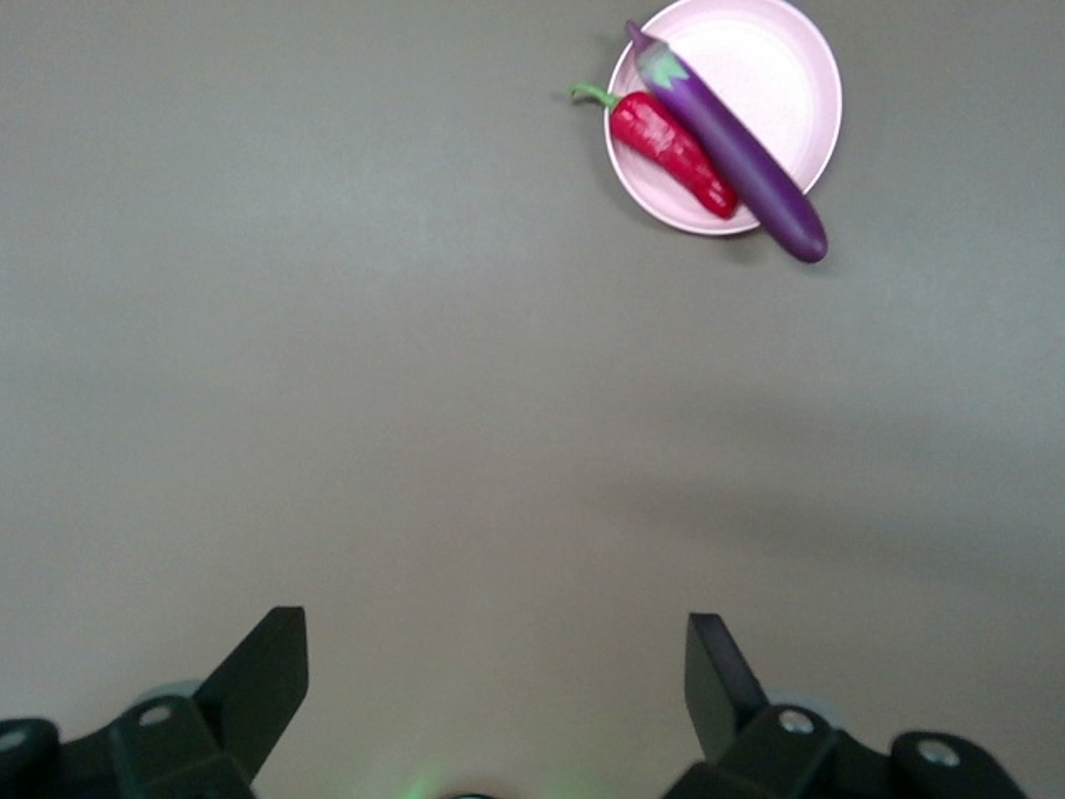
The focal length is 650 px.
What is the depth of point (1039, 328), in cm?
57.7
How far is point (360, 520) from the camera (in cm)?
66.4
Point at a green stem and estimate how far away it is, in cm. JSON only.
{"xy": [601, 95], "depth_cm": 54.3}
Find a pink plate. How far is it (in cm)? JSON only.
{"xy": [756, 50], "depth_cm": 55.7}
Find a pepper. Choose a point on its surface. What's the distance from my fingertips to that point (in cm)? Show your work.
Where the fingertips would meet: at (497, 650), depth ≈ 16.4 cm
Pepper: at (641, 124), depth ≈ 53.3 cm
Ahead = object depth − fingertip depth = 53.3 − 16.4 = 36.9 cm
Right of the fingertips ≈ 9.6 cm
Down from the fingertips ≈ -29.7 cm
Distance = √(ahead² + right² + down²) = √(36.9² + 9.6² + (-29.7)²) = 48.3 cm
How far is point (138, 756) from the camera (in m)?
0.094
